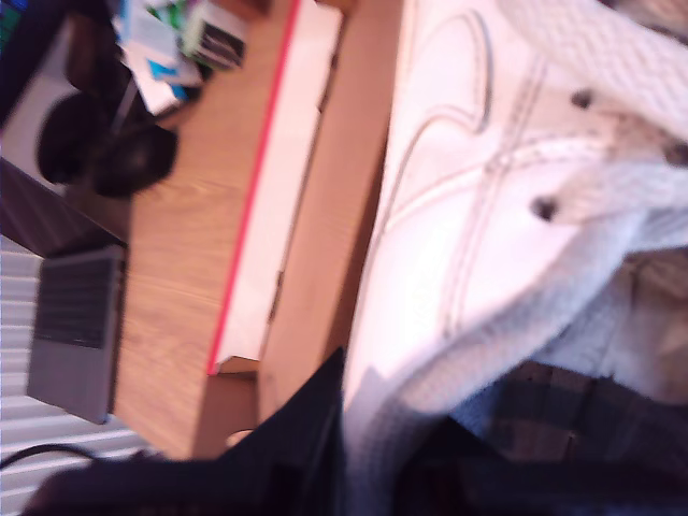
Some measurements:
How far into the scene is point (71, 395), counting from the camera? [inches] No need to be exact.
In this image, the depth of point (71, 395) is roughly 27in.
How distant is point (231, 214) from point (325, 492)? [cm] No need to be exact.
Straight-line distance, point (325, 492) to point (231, 214): 44cm.
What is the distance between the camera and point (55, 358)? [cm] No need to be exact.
The distance between the lens and point (55, 358) is 74cm.
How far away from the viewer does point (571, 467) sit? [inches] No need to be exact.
Relative to the camera, point (571, 467) sits at a depth of 2in.
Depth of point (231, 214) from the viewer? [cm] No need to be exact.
The distance from the camera to point (231, 214) is 50cm.
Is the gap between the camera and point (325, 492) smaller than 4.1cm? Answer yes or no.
No.
